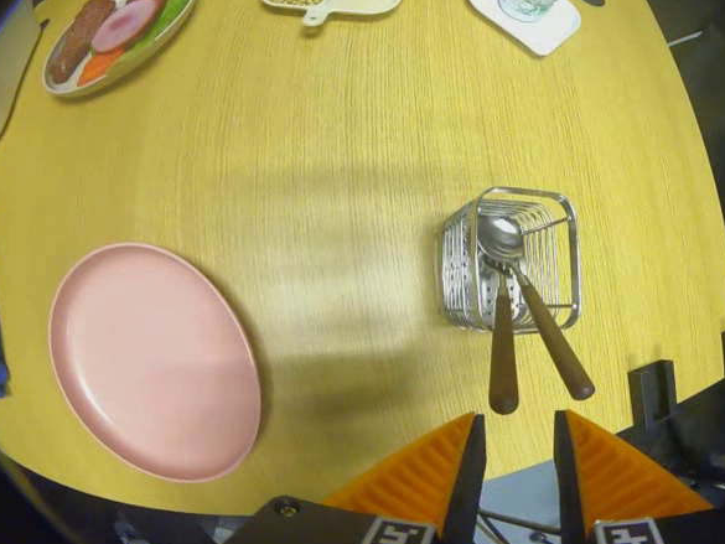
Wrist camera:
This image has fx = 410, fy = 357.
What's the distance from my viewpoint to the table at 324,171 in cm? 34 cm
